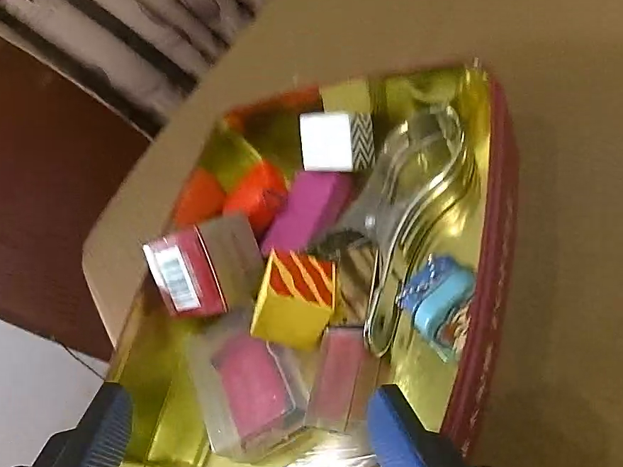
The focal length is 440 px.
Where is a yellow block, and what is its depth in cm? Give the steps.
Pixel: (295, 303)
Edge pixels: (259, 290), (334, 311)
Size in the image = sqrt((334 - 259)^2 + (311 - 290)^2) = 78 px
Real size ≈ 3.5 cm
Distance from the camera = focal length * real size / size in the image = 440 * 3.5 / 78 = 19.7 cm
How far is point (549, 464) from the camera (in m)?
0.121
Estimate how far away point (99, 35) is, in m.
0.658
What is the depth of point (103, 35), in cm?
66.1
